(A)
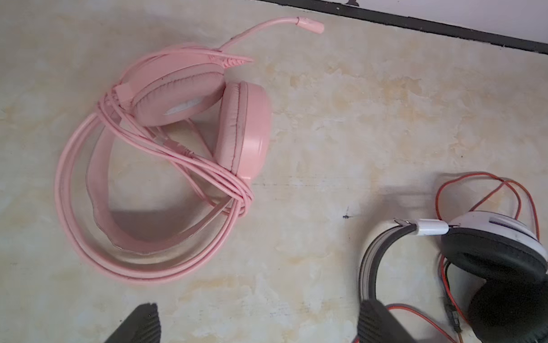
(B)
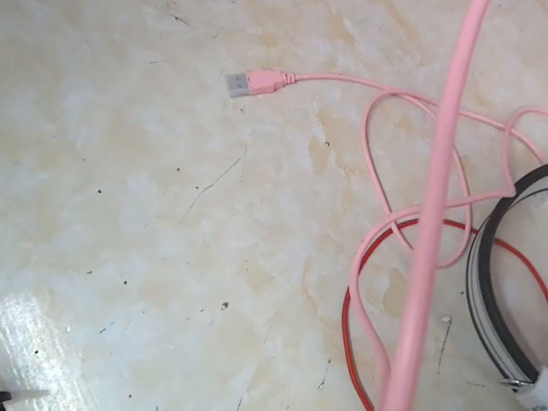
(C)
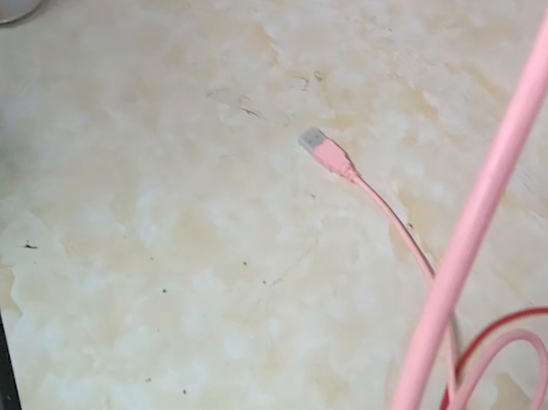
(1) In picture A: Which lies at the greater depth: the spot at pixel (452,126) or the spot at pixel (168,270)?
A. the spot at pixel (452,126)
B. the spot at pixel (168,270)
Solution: A
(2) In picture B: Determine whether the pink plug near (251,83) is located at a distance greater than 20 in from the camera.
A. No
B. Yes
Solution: A
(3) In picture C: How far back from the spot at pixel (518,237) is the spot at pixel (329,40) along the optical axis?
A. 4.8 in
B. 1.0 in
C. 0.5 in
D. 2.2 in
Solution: A
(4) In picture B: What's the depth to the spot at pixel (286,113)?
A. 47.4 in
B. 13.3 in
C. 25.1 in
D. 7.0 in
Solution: B
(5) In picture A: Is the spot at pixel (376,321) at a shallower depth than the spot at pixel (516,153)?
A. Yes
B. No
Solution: A
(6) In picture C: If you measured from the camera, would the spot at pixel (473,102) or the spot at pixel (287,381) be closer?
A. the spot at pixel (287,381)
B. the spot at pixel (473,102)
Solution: A
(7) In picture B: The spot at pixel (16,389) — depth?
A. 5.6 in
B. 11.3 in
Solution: B
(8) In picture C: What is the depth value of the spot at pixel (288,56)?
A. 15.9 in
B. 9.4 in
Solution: A
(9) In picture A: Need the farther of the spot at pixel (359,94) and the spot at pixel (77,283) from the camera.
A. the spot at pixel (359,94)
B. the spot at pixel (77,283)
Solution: A
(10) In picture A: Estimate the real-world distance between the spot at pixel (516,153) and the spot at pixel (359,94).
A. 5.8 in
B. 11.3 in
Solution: B
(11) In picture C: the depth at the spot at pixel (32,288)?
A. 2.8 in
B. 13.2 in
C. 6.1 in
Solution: B
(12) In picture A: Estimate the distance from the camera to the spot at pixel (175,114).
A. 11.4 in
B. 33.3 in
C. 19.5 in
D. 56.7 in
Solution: A
